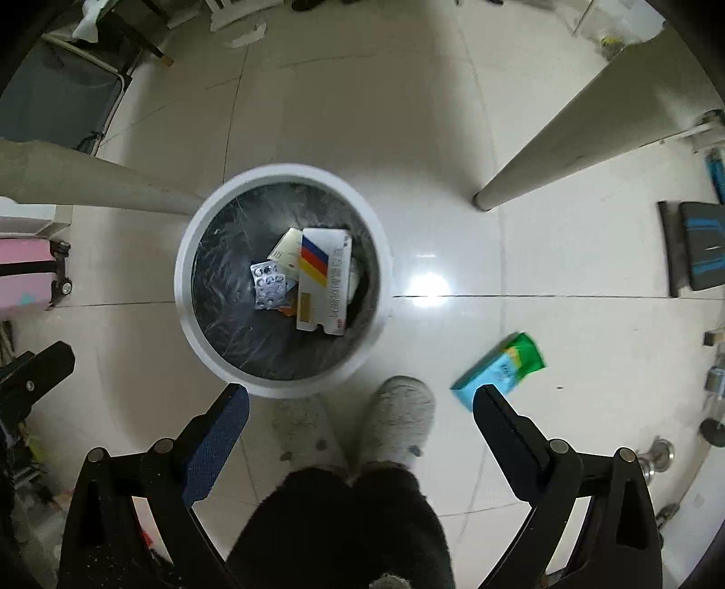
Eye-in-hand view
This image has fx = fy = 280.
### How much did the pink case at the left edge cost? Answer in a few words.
The photo can't show that.

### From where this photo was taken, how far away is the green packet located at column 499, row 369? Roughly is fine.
48 cm

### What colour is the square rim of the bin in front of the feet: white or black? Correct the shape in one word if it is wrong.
Round.

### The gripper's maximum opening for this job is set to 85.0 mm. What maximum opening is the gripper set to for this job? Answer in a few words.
85.0 mm.

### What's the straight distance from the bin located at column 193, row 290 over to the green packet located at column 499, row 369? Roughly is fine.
52 cm

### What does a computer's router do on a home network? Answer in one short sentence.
A router passes data between the devices on the home network and the internet.

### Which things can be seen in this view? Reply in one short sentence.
There is a lined bin with boxes and a blister pack in it, a blue and green packet, a pink case, a pair of feet in shoes and two gripper jaws on a tiled floor.

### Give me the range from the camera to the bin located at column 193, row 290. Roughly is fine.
29 cm

